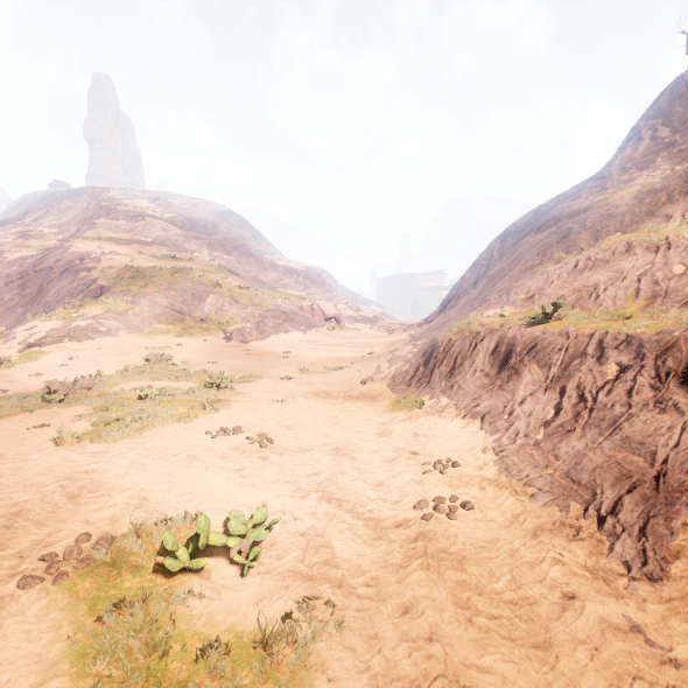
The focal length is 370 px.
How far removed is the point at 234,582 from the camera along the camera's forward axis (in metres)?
3.83

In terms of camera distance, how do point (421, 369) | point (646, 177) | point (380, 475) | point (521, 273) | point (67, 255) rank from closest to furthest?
point (380, 475) → point (421, 369) → point (521, 273) → point (646, 177) → point (67, 255)

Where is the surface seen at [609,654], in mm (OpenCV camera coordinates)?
(2077, 2435, 2856)

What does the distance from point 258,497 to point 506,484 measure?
3713 millimetres

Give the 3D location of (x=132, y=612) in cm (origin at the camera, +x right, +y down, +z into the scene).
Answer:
(-197, 251, 342)

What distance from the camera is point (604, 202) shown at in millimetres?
18544

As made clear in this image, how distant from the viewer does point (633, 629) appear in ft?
9.91

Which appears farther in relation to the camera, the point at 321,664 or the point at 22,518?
the point at 22,518

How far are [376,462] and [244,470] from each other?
2.35m

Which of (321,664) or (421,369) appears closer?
(321,664)

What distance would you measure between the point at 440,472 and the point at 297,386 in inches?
316

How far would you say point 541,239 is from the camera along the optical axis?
816 inches

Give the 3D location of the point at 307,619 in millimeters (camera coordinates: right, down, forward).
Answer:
(-327, 2473, 3284)

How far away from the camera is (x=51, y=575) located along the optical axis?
13.0 feet

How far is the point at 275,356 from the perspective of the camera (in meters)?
21.5

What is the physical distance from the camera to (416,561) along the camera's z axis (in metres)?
4.11

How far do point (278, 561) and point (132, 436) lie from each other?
563 cm

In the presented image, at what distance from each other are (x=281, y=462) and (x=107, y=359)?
15.7m

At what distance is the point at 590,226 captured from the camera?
52.8 feet

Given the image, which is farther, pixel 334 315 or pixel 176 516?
pixel 334 315

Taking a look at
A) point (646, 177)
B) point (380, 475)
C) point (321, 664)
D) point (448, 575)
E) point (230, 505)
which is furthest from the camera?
point (646, 177)

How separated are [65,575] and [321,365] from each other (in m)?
14.5

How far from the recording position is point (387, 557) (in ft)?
13.8
